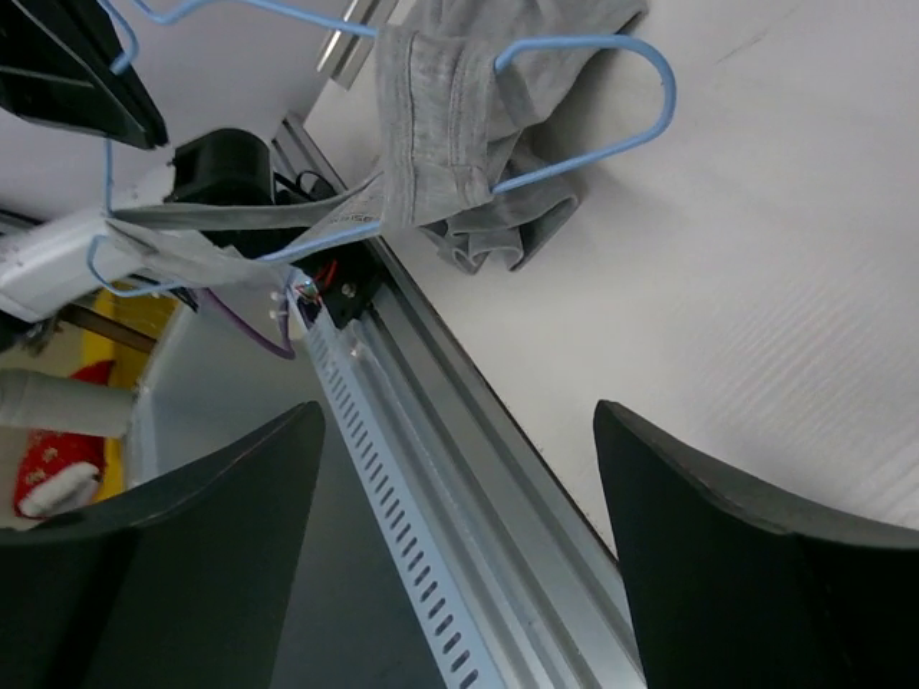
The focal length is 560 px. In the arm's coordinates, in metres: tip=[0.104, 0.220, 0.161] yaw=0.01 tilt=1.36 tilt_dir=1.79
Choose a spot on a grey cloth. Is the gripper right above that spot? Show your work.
Grey cloth: pixel (454, 118)
Spot straight below the gripper: (695, 483)
Gap right in the image ≈ -0.018 m
Gap up in the image ≈ 0.129 m
Image right, in the arm's axes = (cos(yaw), sin(yaw)) = (cos(0.01), sin(0.01)) = (1.000, 0.010)
Image up, in the arm's axes = (-sin(yaw), cos(yaw)) = (-0.010, 1.000)
Move = gap right * image right + gap up * image up = -0.018 * (1.000, 0.010) + 0.129 * (-0.010, 1.000) = (-0.019, 0.129) m
Target = tip + move = (0.104, 0.220) + (-0.019, 0.129) = (0.085, 0.349) m
Length of the move = sqrt((-0.019)^2 + 0.129^2) = 0.130 m
Lined up (within 0.02 m)? 0.130 >= 0.02, so no
